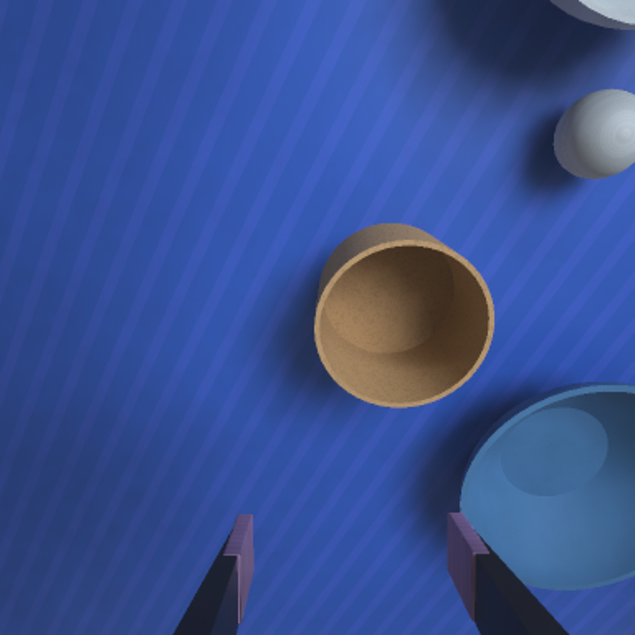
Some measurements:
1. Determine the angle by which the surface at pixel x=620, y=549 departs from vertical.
31 degrees
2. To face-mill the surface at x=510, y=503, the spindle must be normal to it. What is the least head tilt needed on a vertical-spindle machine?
39 degrees
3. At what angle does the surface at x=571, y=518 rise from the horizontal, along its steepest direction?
41 degrees
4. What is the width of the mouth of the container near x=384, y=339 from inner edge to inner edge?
3.3 inches
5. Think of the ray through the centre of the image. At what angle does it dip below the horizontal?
70 degrees
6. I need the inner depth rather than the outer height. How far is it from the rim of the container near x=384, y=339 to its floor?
2.4 inches
